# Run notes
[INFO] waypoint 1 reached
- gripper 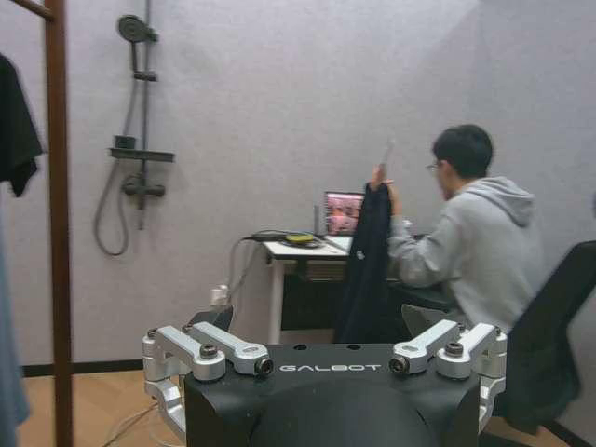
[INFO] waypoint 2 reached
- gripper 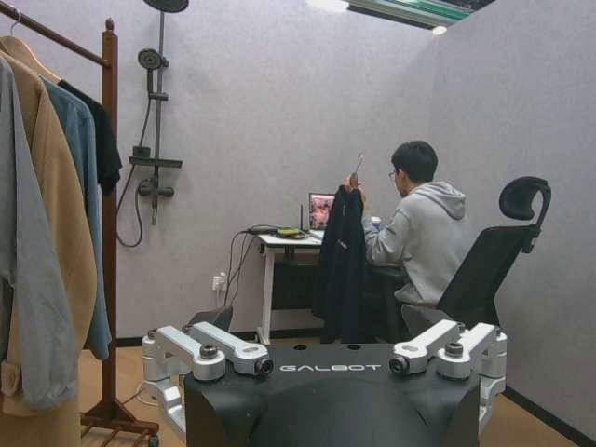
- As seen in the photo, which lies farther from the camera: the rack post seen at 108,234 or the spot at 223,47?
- the spot at 223,47
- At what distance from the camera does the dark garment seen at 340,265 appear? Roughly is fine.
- 5 feet
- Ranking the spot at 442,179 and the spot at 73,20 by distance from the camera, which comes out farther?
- the spot at 442,179
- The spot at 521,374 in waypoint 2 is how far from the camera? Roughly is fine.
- 6 feet
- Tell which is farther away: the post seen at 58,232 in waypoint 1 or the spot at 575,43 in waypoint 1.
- the spot at 575,43 in waypoint 1
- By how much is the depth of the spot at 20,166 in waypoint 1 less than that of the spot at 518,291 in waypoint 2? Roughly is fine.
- 4 feet
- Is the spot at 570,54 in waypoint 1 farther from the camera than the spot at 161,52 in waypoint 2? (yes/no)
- no
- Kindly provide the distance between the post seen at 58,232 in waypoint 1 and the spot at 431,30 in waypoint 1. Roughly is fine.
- 7 feet
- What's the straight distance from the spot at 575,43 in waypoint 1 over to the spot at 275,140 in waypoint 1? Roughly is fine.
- 5 feet
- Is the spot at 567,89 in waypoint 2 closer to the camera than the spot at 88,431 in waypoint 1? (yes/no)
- no
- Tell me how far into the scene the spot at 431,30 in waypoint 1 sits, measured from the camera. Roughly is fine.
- 7 feet
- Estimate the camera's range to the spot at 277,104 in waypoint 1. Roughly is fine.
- 6 feet
